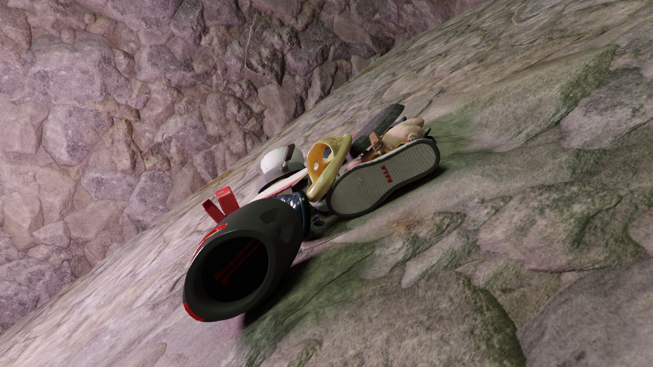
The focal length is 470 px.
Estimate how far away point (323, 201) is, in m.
1.154
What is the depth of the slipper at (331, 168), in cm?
108.7
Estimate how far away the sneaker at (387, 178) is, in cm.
100.1
